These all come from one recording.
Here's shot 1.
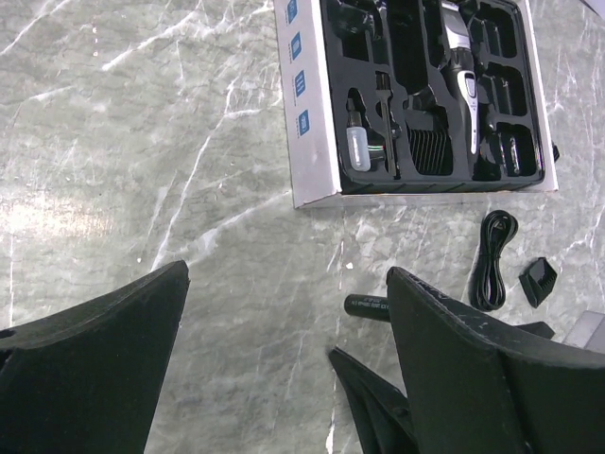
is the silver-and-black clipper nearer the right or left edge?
right
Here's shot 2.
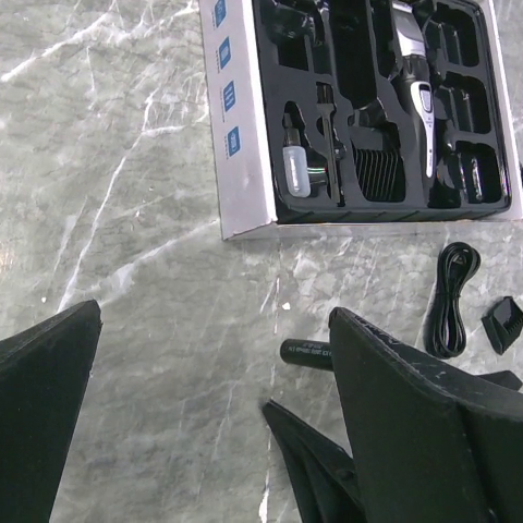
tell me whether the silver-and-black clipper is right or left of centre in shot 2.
right
